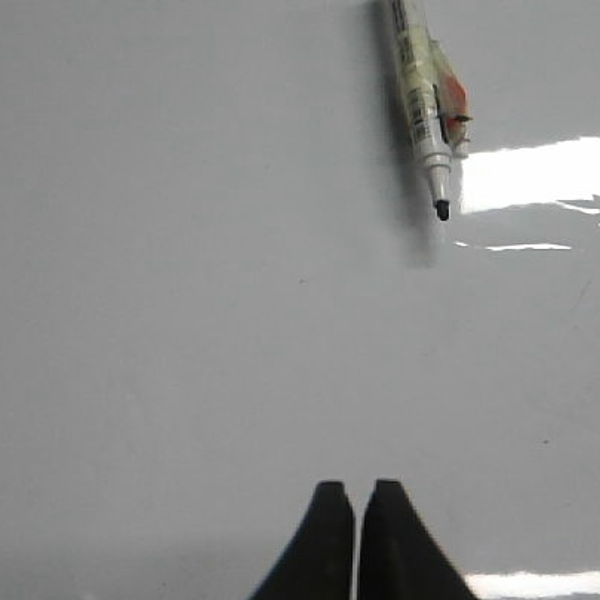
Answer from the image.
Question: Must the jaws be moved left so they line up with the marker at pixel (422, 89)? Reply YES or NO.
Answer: NO

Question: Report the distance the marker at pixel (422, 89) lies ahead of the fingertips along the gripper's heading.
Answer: 21.5 centimeters

